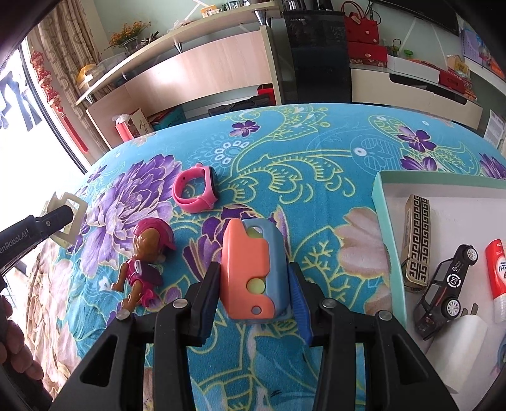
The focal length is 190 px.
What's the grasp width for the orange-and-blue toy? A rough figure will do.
Best guess: 4 centimetres.

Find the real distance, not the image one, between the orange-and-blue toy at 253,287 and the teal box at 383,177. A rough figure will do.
I'd say 13 centimetres.

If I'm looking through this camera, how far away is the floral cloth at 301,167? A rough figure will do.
Roughly 19 centimetres from the viewpoint.

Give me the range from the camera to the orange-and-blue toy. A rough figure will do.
Approximately 10 centimetres.

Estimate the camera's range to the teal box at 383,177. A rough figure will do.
Estimated at 13 centimetres.

